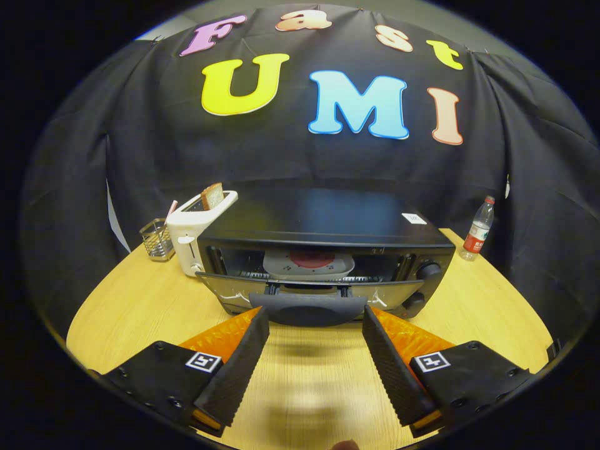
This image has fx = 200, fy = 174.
**Question:** Please report the distance between the lens and the black toaster oven at x=321, y=249. Roughly is fine.
**Answer:** Roughly 22 cm

**Question:** How much distance separates the camera from pixel x=399, y=324? Roughly is fine.
**Answer:** Roughly 10 cm

